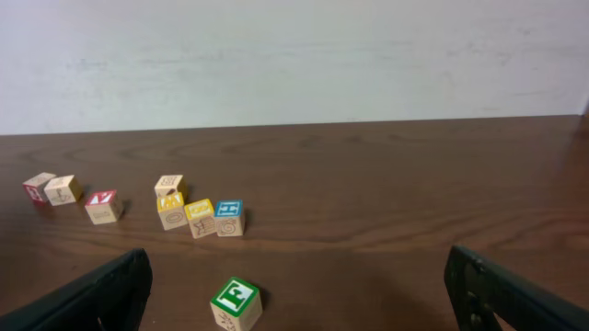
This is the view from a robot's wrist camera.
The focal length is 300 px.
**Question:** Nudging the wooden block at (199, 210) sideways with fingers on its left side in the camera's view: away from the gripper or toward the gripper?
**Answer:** toward the gripper

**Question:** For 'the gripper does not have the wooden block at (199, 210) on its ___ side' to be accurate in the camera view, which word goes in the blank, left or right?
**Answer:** right

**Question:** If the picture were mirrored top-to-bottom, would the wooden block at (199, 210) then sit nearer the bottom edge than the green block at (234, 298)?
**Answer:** yes

